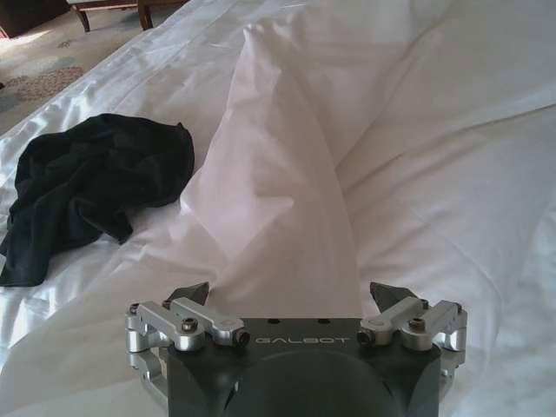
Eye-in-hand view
Prompt: Quick check: how far is the T-shirt @ (96, 187) from point (28, 326), in centimetres?
Response: Approximately 21.7 centimetres

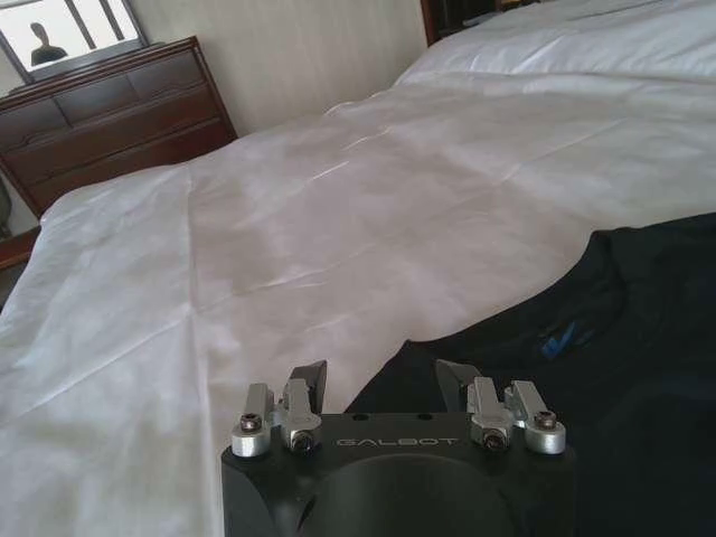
Prompt: Quick check: how far is point (241, 263) from the black fabric @ (605, 359), in centimetres?
Response: Approximately 38.6 centimetres

